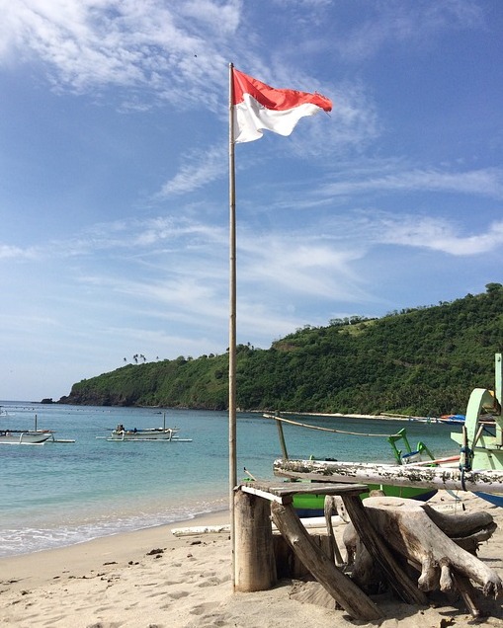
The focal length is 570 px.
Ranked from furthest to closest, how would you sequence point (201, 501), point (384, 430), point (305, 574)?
point (384, 430) → point (201, 501) → point (305, 574)

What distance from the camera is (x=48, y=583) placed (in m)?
8.62

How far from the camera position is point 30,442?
1594 inches

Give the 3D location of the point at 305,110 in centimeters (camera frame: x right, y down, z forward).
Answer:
(61, -230, 646)

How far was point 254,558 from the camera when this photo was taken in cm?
560

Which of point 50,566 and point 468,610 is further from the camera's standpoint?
point 50,566

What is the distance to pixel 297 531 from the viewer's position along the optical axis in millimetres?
4996

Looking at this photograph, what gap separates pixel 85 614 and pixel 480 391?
692 centimetres

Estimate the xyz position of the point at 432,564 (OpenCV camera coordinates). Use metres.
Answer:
(1.50, 2.08, 4.76)

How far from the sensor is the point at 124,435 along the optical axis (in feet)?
153

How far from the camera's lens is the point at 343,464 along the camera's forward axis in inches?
242

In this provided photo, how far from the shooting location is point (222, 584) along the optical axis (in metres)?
6.68

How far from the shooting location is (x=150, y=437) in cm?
4681

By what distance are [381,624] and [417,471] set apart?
1.68 m

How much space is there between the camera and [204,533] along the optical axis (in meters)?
11.5

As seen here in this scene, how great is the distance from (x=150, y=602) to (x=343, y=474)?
256 cm

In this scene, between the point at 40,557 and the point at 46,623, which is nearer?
the point at 46,623

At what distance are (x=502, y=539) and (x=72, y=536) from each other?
8896mm

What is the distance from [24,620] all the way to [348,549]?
150 inches

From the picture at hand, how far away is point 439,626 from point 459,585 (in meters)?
0.45

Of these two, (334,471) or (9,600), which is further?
(9,600)

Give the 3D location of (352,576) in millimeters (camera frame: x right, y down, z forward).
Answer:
(942, 2453, 5352)

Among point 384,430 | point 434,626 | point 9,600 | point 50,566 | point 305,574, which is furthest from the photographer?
point 384,430
